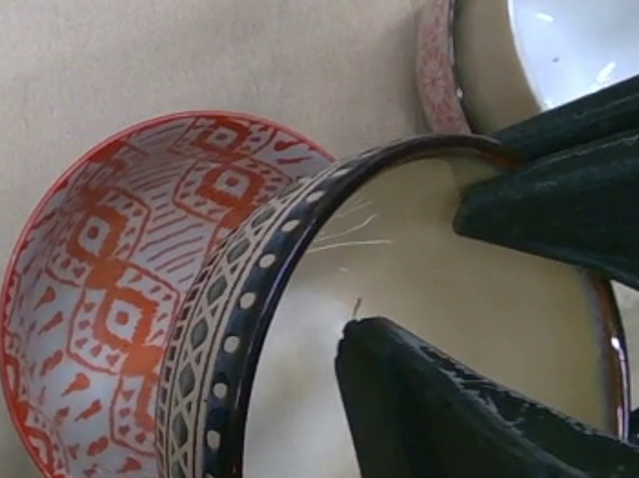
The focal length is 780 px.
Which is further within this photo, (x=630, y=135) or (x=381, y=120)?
(x=381, y=120)

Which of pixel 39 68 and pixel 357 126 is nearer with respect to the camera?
pixel 39 68

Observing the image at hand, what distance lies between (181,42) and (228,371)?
17.2 cm

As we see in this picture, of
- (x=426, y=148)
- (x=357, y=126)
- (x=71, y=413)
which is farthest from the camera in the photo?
(x=357, y=126)

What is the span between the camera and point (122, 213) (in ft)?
0.734

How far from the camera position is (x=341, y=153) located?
11.59 inches

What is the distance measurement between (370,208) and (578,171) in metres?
0.039

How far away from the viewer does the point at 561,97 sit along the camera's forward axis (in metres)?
0.310

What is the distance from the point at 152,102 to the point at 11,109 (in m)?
0.047

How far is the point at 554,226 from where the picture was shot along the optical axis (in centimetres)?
16.8

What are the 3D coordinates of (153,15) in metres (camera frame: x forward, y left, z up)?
(0.260, 0.057, 0.077)

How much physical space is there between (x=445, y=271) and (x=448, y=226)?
11mm

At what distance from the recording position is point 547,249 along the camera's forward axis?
172 mm

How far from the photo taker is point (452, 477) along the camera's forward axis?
0.102 m

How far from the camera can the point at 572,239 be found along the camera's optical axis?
0.556ft

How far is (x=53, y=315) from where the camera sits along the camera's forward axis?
0.688 ft

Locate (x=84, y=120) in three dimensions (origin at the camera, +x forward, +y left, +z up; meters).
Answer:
(0.247, 0.077, 0.039)

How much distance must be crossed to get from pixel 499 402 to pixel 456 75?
0.525 feet

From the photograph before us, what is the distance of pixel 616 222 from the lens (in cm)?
16.4

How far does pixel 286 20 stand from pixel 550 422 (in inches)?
8.37

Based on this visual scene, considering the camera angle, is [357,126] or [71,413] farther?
[357,126]

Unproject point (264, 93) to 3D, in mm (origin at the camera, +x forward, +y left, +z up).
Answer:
(280, 20, 52)

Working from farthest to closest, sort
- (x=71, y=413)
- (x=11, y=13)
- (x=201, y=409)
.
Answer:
1. (x=11, y=13)
2. (x=71, y=413)
3. (x=201, y=409)
